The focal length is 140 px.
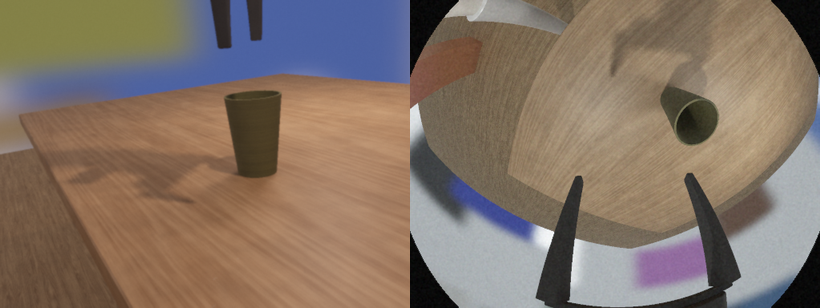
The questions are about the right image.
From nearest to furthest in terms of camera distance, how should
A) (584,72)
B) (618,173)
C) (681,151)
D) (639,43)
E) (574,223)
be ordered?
(574,223) → (639,43) → (584,72) → (681,151) → (618,173)

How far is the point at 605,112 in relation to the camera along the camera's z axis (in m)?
0.277

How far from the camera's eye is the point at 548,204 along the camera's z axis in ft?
7.500

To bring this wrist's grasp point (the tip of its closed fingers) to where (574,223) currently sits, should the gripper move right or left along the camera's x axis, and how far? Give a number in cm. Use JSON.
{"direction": "left", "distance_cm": 5.3}

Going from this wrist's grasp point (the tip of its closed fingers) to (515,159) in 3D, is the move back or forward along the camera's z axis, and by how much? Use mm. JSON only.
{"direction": "forward", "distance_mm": 236}

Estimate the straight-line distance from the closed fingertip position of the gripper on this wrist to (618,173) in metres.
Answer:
0.272

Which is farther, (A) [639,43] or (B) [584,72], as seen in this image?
(B) [584,72]

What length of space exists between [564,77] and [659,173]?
1.182ft

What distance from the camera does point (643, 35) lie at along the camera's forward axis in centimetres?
17.3

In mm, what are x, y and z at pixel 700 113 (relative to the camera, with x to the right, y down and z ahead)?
(153, -72, 201)

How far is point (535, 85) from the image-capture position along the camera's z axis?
9.01 inches

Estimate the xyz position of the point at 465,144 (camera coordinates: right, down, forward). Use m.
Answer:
(-2.633, -0.162, 1.346)

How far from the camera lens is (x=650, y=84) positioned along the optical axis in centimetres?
23.7

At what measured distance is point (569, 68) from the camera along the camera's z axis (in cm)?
21.4

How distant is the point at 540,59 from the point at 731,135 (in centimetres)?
132.7

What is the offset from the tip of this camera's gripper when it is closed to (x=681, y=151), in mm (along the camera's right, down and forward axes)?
(161, -30, 216)

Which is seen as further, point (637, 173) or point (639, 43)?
point (637, 173)

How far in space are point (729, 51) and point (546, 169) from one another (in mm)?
592

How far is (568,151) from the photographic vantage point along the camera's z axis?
344mm

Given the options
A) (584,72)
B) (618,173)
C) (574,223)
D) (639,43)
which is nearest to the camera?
(574,223)

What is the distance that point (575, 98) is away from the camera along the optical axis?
0.255 meters

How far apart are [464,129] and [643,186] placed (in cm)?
259.7

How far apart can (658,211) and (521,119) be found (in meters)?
0.645

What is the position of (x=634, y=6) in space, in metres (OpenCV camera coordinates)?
(0.034, -0.258, 0.134)

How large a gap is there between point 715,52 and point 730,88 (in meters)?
0.097

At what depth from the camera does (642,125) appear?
11.68 inches
